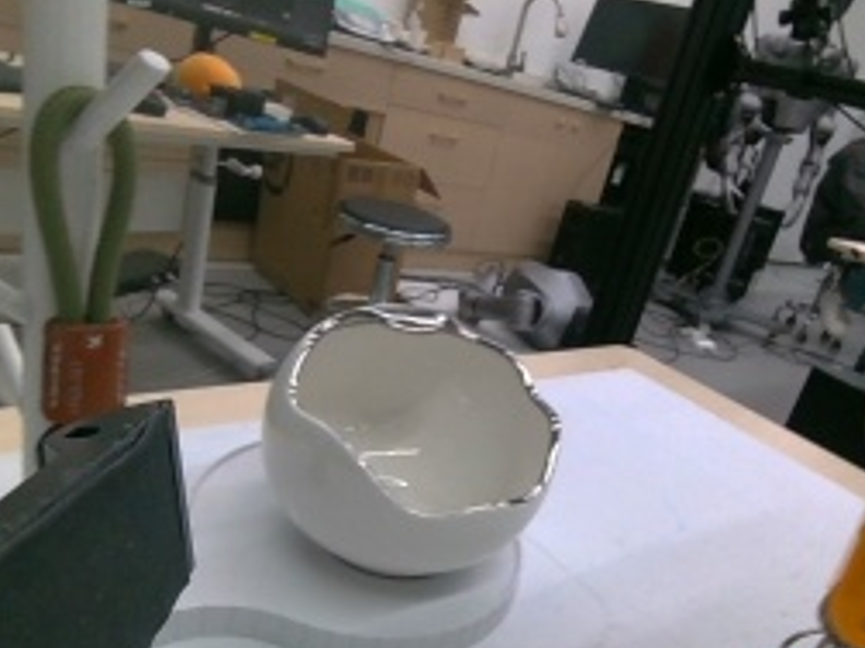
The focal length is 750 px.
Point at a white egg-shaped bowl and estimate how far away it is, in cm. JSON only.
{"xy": [411, 432], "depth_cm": 40.4}
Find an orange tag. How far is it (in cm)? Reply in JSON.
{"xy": [84, 349], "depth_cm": 21.8}
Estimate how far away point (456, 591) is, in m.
0.35
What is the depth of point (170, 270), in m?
2.20
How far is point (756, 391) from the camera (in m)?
2.96
